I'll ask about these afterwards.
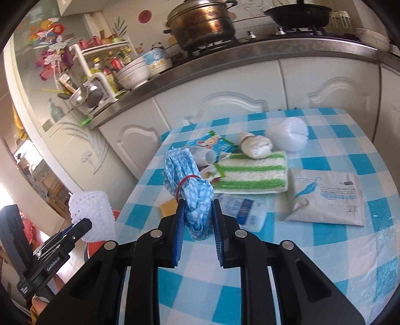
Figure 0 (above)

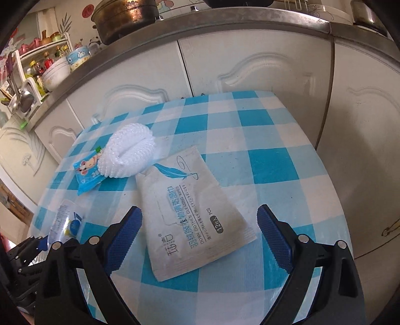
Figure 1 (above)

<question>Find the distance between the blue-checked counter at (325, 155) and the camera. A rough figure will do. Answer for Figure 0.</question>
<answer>23 centimetres</answer>
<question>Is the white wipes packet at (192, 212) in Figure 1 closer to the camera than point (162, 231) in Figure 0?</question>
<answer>No</answer>
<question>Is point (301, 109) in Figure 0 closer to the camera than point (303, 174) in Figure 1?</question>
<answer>No</answer>
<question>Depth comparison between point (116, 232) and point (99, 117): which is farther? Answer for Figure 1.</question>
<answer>Point (99, 117)</answer>
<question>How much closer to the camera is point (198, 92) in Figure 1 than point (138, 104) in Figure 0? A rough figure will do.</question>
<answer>15 centimetres</answer>
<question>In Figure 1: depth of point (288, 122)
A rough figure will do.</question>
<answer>23 centimetres</answer>
